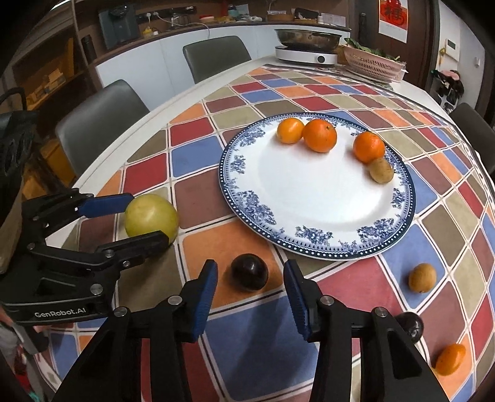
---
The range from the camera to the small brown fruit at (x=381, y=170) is 6.3 inches.
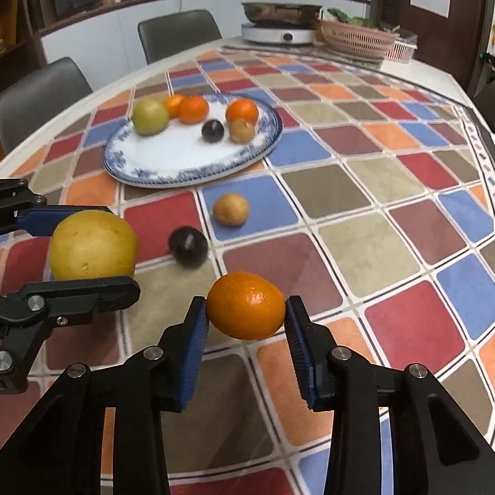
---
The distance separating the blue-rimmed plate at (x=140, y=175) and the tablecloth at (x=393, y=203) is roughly 9.7 inches.
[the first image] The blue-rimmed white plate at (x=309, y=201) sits 6.6 inches from the camera.
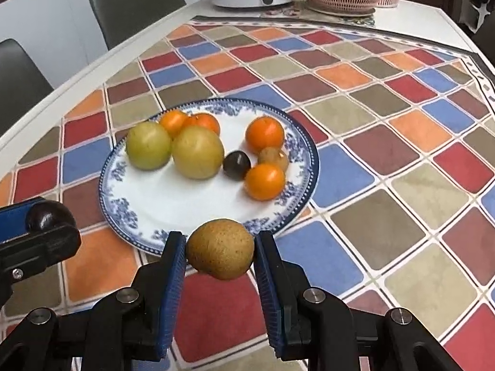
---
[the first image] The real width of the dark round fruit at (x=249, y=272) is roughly 1.0 inches.
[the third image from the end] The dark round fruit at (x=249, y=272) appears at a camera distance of 4.7 inches.
